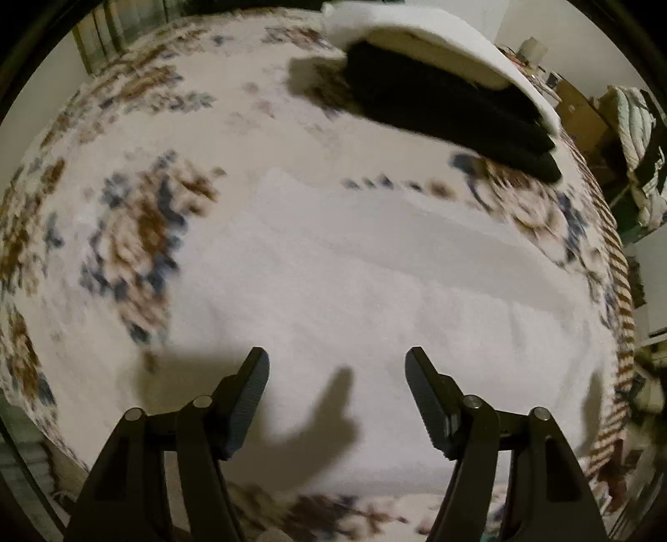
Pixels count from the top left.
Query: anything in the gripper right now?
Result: No, it looks open and empty
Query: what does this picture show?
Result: An open black two-finger gripper over a white cloth laid flat on a floral-patterned cover, with folded black and white fabric stacked at the back.
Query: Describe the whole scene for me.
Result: A wrist camera looks down at a bed-like surface covered in cream fabric with a brown and blue floral print. A white cloth is spread out in the middle, with a stack of folded black and white fabric behind it. Two black gripper fingers are open in the foreground, and there is some clutter off to the right.
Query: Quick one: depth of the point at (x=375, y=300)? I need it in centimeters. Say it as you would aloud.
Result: twenty-one centimetres
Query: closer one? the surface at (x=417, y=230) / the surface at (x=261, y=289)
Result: the surface at (x=261, y=289)
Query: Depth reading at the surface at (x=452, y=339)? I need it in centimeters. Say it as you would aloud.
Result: twenty-one centimetres
